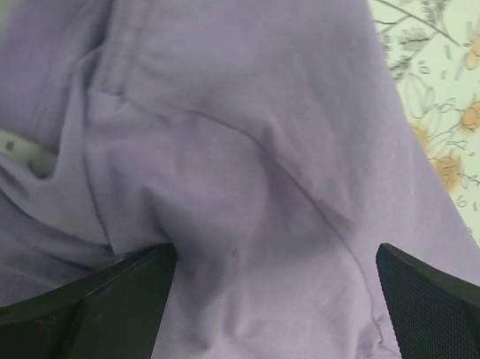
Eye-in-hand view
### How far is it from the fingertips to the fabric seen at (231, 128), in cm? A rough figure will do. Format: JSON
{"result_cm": 5}

